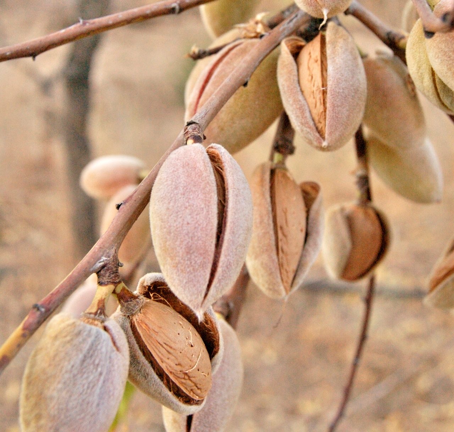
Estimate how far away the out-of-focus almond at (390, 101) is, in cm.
32.9
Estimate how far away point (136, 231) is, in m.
0.39
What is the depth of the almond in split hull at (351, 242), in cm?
37.9
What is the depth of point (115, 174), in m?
0.44
